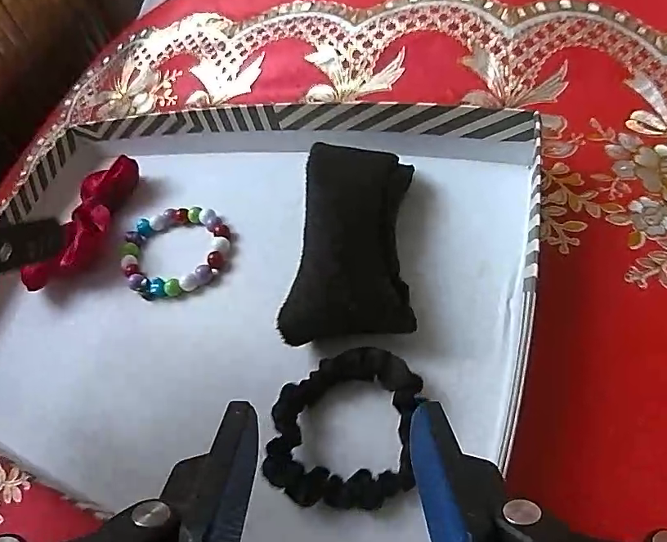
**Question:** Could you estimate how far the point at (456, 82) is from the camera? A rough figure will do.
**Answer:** 298 millimeters

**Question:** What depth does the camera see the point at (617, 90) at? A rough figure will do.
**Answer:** 263 millimeters

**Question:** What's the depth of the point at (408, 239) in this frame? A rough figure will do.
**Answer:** 241 millimeters

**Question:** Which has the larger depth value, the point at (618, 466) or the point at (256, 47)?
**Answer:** the point at (256, 47)

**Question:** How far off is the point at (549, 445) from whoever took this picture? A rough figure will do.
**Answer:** 170 millimeters

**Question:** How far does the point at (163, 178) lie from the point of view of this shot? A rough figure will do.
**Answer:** 319 millimeters

